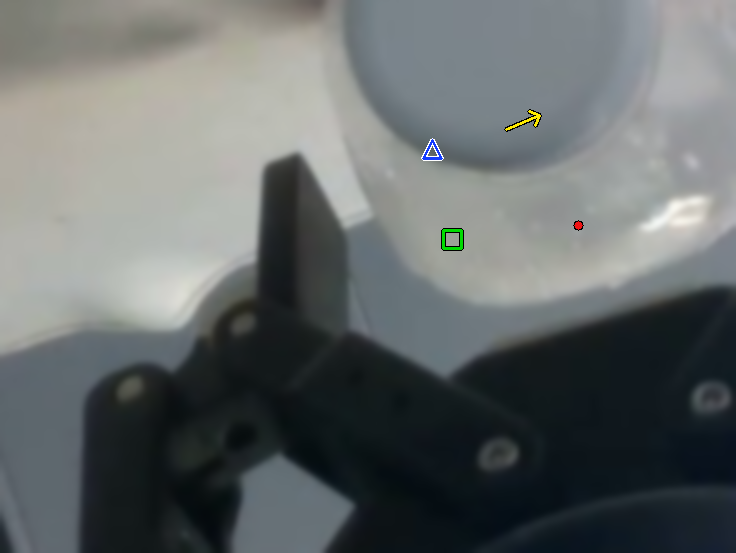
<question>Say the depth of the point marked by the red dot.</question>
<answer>about 19.3 cm</answer>
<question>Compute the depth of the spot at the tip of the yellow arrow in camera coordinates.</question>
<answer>about 15.2 cm</answer>
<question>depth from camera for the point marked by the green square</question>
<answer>about 20.2 cm</answer>
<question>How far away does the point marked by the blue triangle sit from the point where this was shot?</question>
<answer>about 15.7 cm</answer>
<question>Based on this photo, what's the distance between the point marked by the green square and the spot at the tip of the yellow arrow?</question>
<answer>about 5.2 cm</answer>
